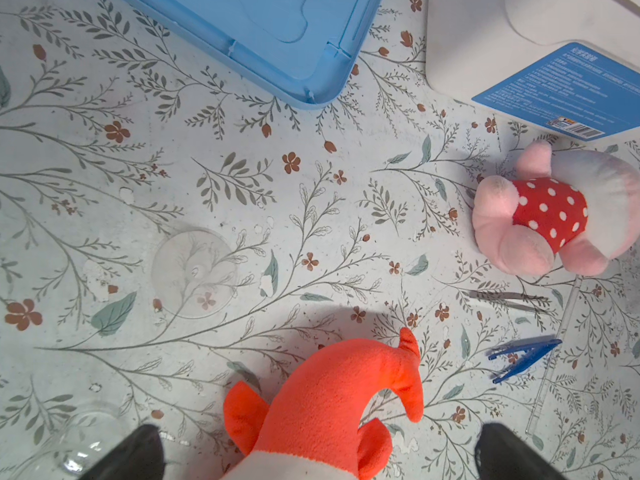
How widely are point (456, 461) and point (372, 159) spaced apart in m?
0.287

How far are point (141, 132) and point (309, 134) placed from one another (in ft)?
0.425

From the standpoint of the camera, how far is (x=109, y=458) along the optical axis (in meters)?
0.076

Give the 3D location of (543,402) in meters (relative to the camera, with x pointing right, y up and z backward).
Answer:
(0.250, -0.170, -0.367)

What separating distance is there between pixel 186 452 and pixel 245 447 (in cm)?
4.9

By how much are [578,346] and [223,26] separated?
1.617 ft

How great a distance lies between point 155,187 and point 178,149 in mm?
32

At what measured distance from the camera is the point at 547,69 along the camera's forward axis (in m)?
0.282

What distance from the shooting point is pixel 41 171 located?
0.226m

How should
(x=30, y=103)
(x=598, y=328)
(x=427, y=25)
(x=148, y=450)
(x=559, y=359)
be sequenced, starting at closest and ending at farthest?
(x=148, y=450), (x=30, y=103), (x=427, y=25), (x=559, y=359), (x=598, y=328)

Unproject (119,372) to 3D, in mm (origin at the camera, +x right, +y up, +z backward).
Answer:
(-137, -85, -231)

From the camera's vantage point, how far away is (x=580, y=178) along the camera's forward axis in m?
0.328

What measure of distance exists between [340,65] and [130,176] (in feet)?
0.634

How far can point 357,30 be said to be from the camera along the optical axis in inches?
12.34

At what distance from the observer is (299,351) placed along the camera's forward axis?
27.7cm

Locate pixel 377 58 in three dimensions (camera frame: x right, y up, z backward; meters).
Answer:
(0.054, 0.163, -0.328)

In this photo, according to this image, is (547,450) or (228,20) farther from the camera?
(547,450)

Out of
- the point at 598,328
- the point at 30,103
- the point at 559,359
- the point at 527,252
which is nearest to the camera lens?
the point at 30,103

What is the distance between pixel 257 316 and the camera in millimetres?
267

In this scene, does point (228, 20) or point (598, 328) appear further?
point (598, 328)

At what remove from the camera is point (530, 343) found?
14.35 inches

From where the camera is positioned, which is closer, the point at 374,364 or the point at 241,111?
the point at 374,364

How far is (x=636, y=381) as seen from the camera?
1.418 ft
